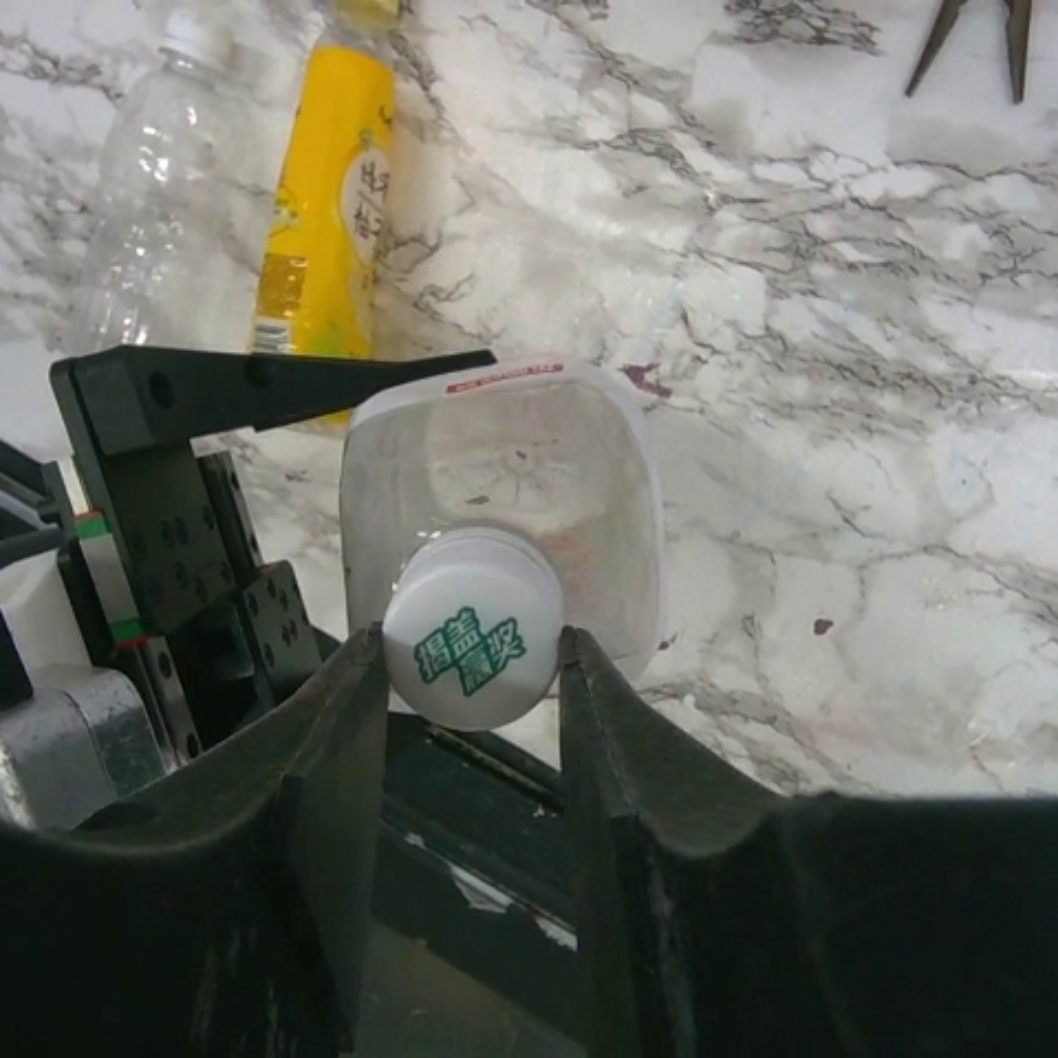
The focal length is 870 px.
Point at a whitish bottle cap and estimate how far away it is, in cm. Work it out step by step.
Location: (474, 618)
Endpoints: (473, 527), (473, 728)
Span in pixels = 728 - 527 = 201 px
True span ~ 3.4 cm
Depth = focal length * true span / span in pixels = 870 * 3.4 / 201 = 14.7 cm
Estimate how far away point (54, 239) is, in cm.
51.4
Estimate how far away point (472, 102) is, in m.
0.425
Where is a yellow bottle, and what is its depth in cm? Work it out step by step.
Location: (333, 188)
Endpoints: (283, 171), (388, 182)
Span in pixels = sqrt((388 - 283)**2 + (182 - 171)**2) = 106 px
True span ~ 5.0 cm
Depth = focal length * true span / span in pixels = 870 * 5.0 / 106 = 41.0 cm
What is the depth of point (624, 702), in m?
0.105
